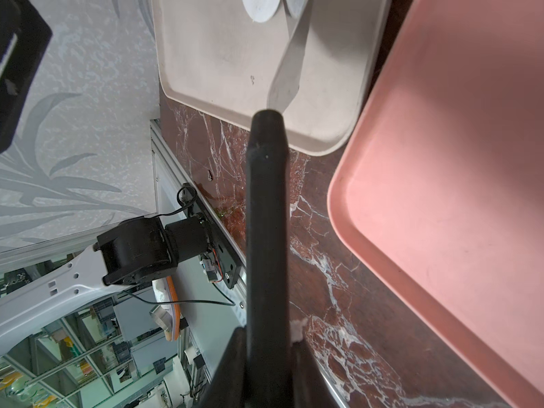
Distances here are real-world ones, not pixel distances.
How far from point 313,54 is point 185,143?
1.005 ft

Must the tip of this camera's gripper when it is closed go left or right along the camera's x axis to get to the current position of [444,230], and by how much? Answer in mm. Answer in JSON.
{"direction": "right", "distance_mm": 100}

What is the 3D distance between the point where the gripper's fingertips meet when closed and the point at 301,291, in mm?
163

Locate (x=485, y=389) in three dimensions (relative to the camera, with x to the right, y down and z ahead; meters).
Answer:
(0.126, 0.102, 0.138)

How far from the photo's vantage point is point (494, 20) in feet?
0.331

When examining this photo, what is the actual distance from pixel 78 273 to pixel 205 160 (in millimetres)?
221

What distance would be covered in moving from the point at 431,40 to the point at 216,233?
0.328 metres

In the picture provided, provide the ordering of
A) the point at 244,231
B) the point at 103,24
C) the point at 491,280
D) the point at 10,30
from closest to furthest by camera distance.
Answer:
the point at 10,30 < the point at 491,280 < the point at 244,231 < the point at 103,24

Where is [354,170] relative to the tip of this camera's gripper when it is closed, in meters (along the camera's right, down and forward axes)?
(0.060, -0.073, 0.070)

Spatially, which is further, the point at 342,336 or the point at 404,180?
the point at 342,336

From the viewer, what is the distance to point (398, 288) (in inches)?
5.99

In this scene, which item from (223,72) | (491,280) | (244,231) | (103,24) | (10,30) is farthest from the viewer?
(103,24)

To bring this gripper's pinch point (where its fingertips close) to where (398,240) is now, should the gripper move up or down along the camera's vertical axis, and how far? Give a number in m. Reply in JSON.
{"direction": "up", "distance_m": 0.028}

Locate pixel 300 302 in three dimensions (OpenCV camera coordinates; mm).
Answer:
(31, 102, 257)

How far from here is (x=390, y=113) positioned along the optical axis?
14.0 centimetres

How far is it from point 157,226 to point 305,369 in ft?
1.116

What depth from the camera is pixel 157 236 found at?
335mm

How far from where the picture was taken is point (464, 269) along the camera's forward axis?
0.130m

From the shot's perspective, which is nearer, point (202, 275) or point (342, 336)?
point (342, 336)

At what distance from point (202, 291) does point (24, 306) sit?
29.3 cm

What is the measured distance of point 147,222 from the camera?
0.334 metres

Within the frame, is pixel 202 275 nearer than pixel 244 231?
No

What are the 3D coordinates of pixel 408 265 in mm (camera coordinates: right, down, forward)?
(90, 38, 153)

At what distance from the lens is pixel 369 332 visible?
0.635 ft

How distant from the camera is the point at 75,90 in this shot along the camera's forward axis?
43.0 cm

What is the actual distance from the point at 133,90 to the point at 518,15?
579mm

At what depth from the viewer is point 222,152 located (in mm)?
312
